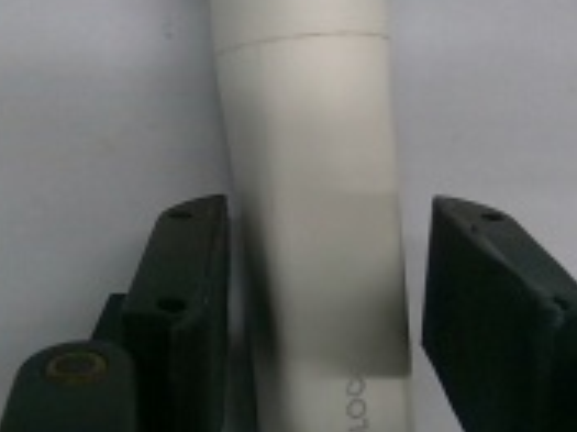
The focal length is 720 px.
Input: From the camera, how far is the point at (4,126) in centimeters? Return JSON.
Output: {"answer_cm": 10.5}
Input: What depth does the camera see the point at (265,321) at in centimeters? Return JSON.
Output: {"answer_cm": 9.2}
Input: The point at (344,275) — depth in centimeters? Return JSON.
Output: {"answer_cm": 9.3}
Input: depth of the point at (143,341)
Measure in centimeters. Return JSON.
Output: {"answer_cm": 7.0}
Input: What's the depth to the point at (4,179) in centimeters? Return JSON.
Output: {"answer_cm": 10.6}
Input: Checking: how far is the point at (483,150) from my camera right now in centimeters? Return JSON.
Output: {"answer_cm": 12.3}
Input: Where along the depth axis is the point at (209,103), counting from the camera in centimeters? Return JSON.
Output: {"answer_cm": 11.2}
